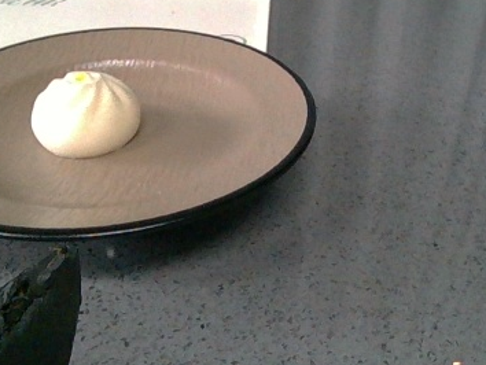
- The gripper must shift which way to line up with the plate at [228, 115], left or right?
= left
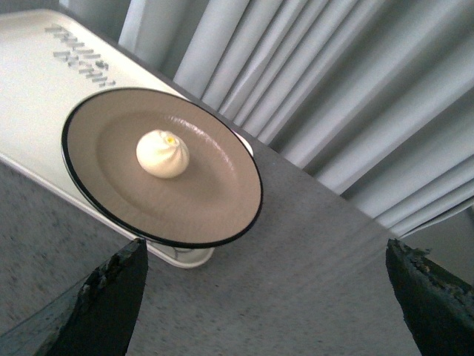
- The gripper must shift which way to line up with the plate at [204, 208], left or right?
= left
